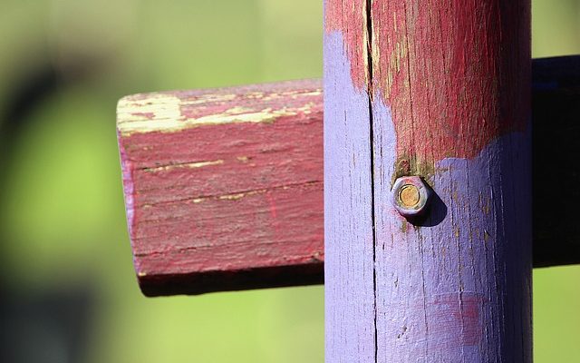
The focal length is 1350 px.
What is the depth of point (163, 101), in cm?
74.6
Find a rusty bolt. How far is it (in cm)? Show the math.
Position in the image: (410, 196)
Edges: (408, 176), (413, 216)
Size in pixels = sqrt((413 - 408)^2 + (216 - 176)^2) = 40 px
Physical size ≈ 1.9 cm
Distance from the camera = focal length * physical size / size in pixels = 1350 * 1.9 / 40 = 64.1 cm
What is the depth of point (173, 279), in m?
0.743
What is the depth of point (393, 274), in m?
0.645
